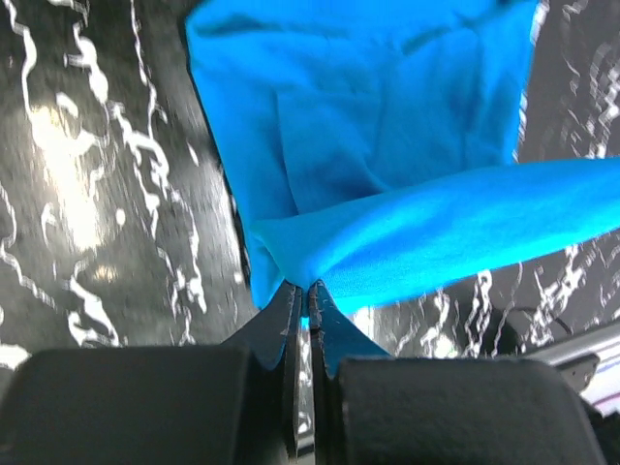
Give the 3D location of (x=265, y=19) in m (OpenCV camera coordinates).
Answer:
(-0.025, -0.121, 0.210)

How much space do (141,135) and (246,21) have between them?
87 mm

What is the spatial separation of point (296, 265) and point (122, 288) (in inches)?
6.70

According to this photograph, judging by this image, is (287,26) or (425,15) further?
(425,15)

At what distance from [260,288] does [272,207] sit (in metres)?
0.06

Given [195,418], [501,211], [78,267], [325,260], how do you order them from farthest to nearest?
[78,267], [501,211], [325,260], [195,418]

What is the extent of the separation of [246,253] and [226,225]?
0.090 ft

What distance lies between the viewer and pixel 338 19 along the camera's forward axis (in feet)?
0.73

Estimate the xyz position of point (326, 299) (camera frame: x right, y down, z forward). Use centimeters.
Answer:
(0.5, 1.9, 11.6)

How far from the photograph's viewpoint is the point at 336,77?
0.780 feet

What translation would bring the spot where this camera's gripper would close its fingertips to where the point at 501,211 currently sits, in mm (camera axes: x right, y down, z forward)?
(86, -30, 18)

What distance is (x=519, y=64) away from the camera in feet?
0.92

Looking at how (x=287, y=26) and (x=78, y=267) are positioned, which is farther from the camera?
(x=78, y=267)

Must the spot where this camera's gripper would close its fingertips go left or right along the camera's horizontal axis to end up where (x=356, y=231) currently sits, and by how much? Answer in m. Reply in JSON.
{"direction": "right", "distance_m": 0.019}

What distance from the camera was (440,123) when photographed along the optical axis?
0.28 metres

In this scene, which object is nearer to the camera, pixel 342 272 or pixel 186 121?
pixel 342 272

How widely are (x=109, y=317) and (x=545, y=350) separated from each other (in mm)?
509

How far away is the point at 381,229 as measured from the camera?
5.85 inches

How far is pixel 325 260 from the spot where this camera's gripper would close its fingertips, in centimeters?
1.7

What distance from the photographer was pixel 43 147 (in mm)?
203

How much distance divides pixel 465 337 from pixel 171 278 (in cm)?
31.7

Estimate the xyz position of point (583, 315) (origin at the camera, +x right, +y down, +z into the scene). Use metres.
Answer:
(0.354, 0.103, 0.485)

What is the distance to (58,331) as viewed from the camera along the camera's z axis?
0.25 meters

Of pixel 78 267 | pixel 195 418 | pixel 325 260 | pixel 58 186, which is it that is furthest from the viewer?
pixel 78 267

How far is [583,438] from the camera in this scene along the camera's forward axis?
29 mm

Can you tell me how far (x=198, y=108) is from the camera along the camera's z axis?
0.22 meters

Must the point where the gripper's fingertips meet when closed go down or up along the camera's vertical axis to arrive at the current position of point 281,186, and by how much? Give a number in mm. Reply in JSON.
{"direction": "up", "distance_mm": 53}
